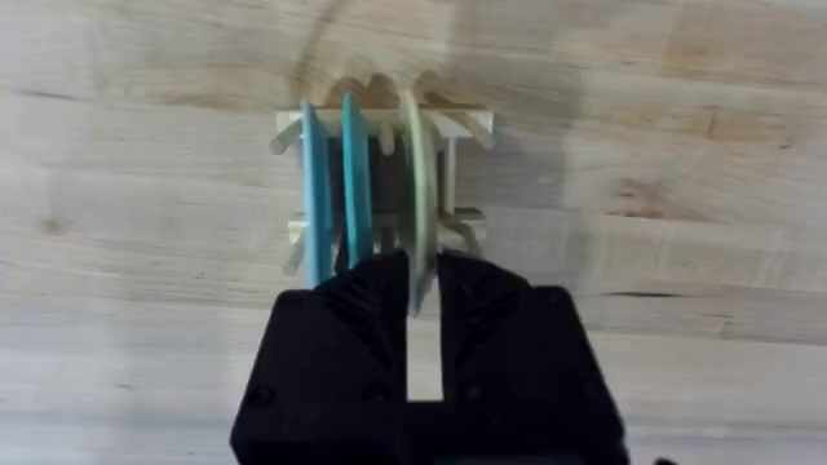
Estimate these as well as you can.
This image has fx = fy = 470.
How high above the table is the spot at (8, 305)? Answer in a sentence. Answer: Its height is 0.0cm.
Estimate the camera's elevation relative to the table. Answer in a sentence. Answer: The camera is at 29.6cm.
